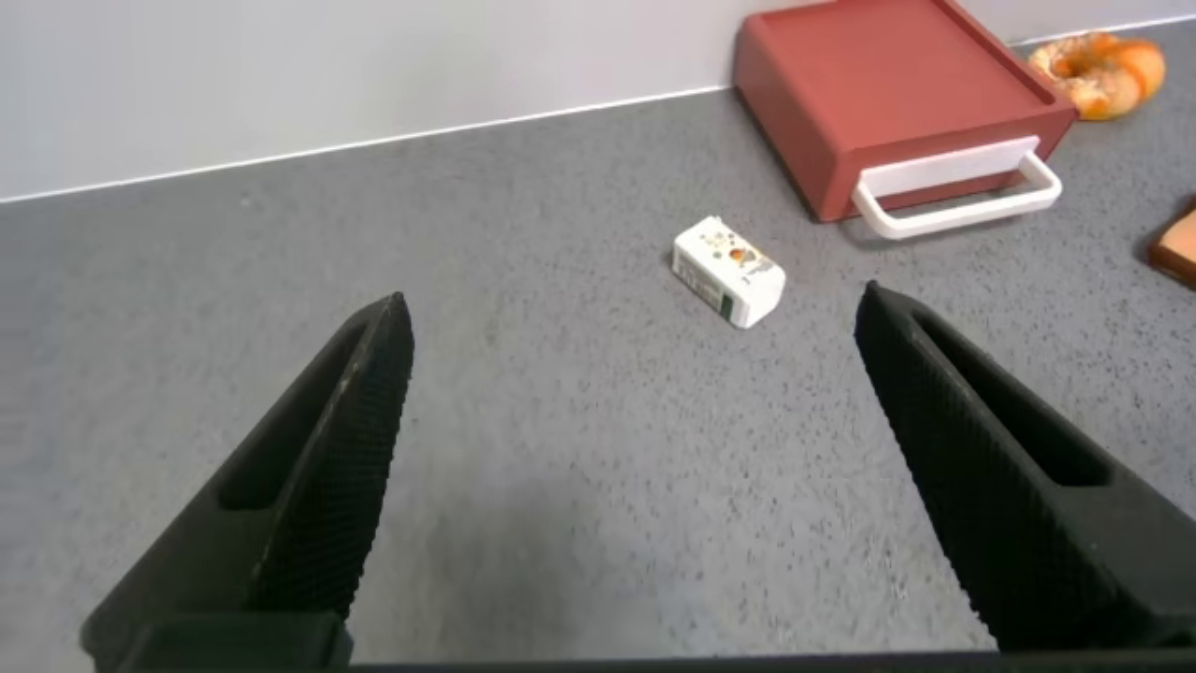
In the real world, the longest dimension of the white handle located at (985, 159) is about 6.1 inches.
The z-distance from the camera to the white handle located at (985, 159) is 18.8 inches.
